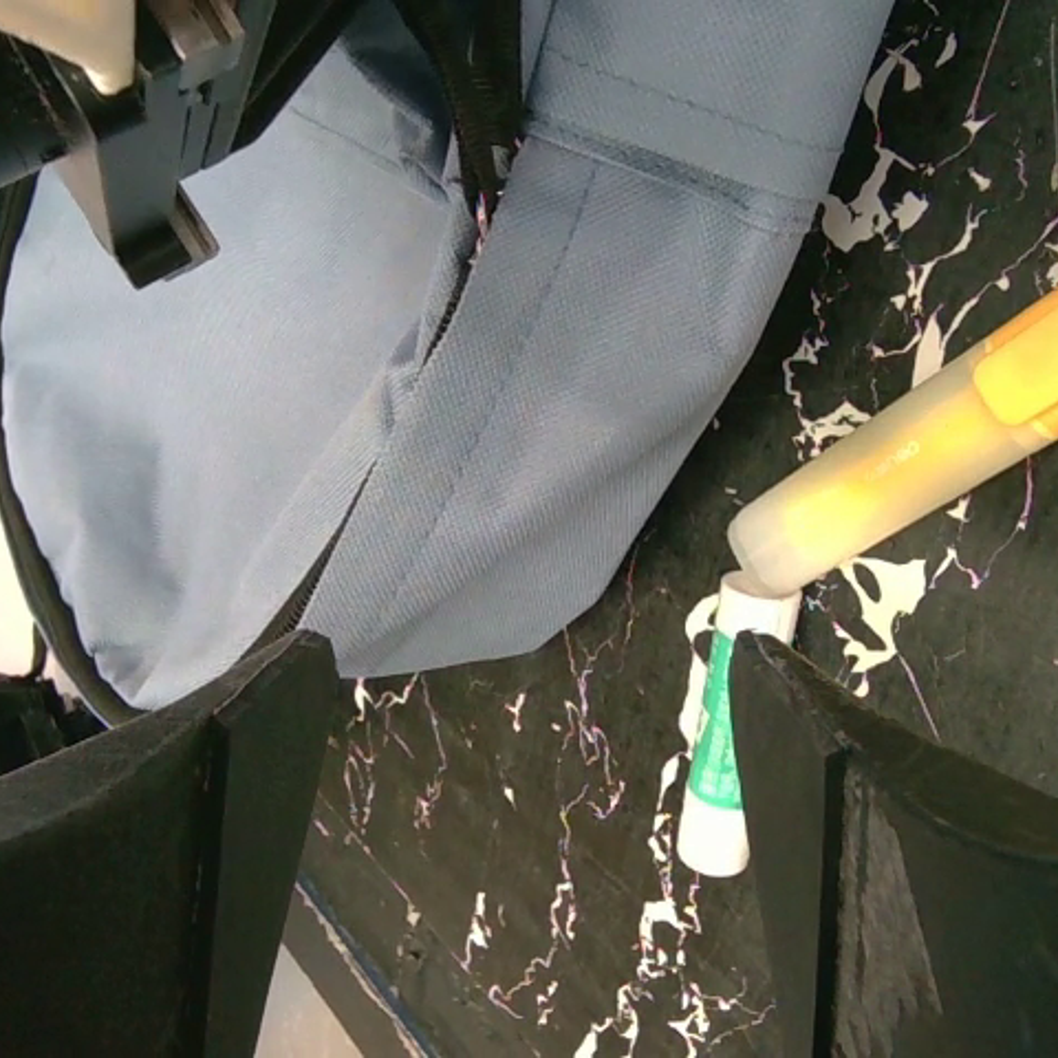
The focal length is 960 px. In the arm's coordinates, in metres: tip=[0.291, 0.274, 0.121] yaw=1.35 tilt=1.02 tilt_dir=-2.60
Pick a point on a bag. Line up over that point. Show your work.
Bag: pixel (208, 395)
Where the gripper would land: (857, 556)
Offset right in the picture ≈ -0.183 m
Offset up in the picture ≈ 0.031 m
Picture right, in the arm's axes = (cos(yaw), sin(yaw)) = (cos(1.35), sin(1.35)) = (0.219, 0.976)
Picture up, in the arm's axes = (-sin(yaw), cos(yaw)) = (-0.976, 0.219)
Move = offset right × picture right + offset up × picture up = -0.183 × (0.219, 0.976) + 0.031 × (-0.976, 0.219) = (-0.070, -0.172) m
New position = tip + move = (0.291, 0.274) + (-0.070, -0.172) = (0.221, 0.102) m
Length of the move = √((-0.070)² + (-0.172)²) = 0.186 m
Lined up to begin with (within 0.02 m)? 0.186 ≥ 0.02, so no
